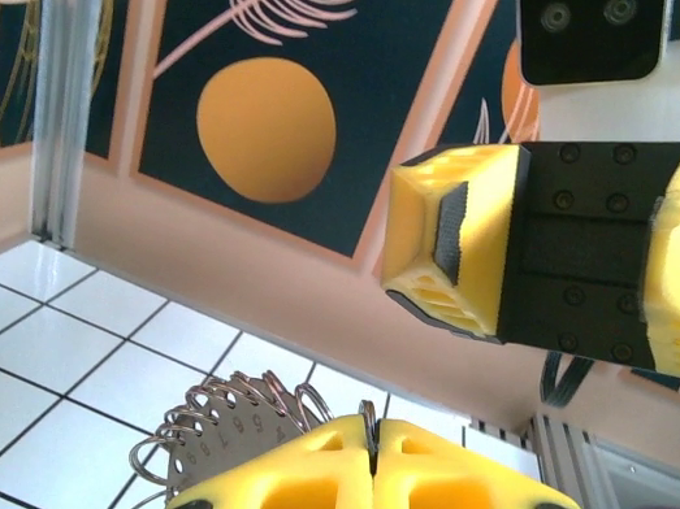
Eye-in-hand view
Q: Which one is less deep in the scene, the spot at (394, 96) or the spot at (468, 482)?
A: The spot at (468, 482)
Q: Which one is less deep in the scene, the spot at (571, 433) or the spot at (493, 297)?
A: The spot at (493, 297)
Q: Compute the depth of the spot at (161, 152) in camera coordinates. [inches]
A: ~26.6 inches
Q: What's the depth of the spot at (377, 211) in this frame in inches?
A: ~25.4 inches
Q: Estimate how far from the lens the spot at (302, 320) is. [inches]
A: ~28.5 inches
